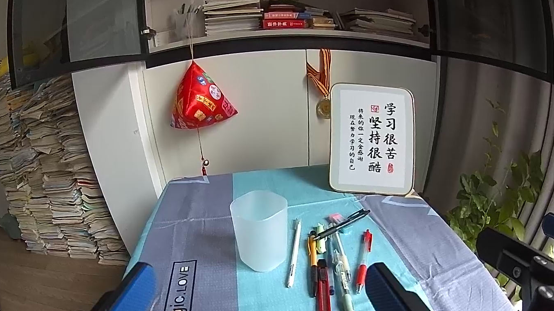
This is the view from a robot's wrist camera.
distance from the red pen @ column 368, row 235 to the red pouch @ column 200, row 104 is roughly 50.5 cm
Judging from the image, the cup @ column 259, row 246 is about 11.7 cm long.
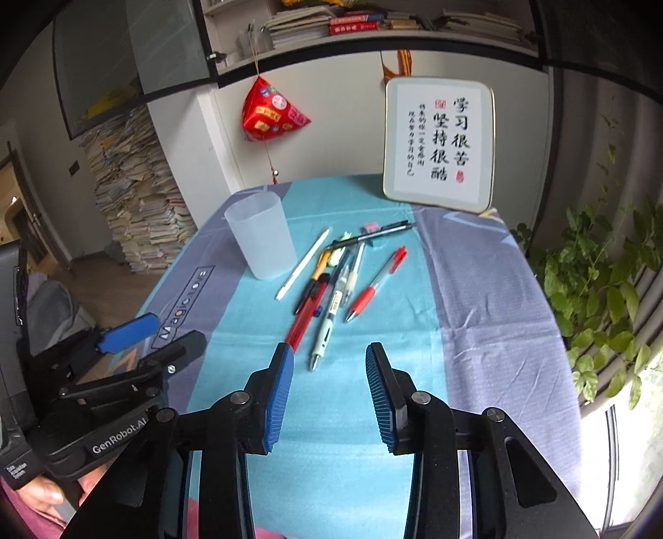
distance from the frosted plastic cup @ column 256, row 219 to the red pen @ column 401, row 253 is roughly 18.3 cm
